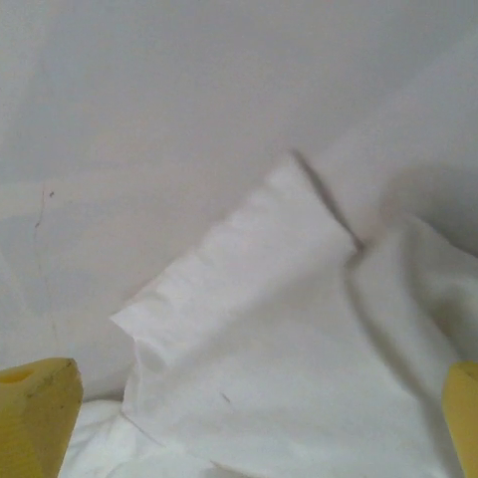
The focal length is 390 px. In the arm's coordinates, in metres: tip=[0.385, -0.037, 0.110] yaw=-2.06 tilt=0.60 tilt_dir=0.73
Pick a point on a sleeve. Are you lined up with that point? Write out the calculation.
Sleeve: pixel (268, 349)
Where the gripper would land if it went straight down: (359, 285)
Error right in the picture ≈ -0.041 m
Error up in the picture ≈ -0.041 m
Picture right, in the arm's axes = (cos(yaw), sin(yaw)) = (cos(-2.06), sin(-2.06)) = (-0.470, -0.883)
Picture up, in the arm's axes = (-sin(yaw), cos(yaw)) = (0.883, -0.470)
Move = error right × picture right + error up × picture up = -0.041 × (-0.470, -0.883) + (-0.041) × (0.883, -0.470) = (-0.017, 0.055) m
Goal = tip + move = (0.385, -0.037) + (-0.017, 0.055) = (0.368, 0.018) m
Distance to move = √((-0.017)² + 0.055²) = 0.058 m
Lined up (within 0.02 m)? 0.058 ≥ 0.02, so no
